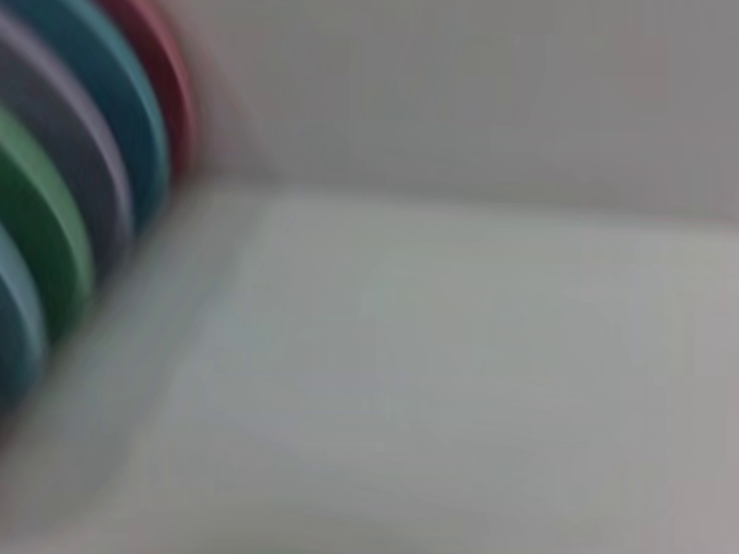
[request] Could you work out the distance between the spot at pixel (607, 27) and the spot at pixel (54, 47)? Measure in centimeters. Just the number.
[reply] 22.4
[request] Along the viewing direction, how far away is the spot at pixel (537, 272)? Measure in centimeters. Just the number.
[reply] 38.5
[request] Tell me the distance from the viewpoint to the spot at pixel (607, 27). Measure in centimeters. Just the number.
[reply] 32.1
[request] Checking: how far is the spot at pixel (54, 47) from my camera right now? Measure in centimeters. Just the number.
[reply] 33.8
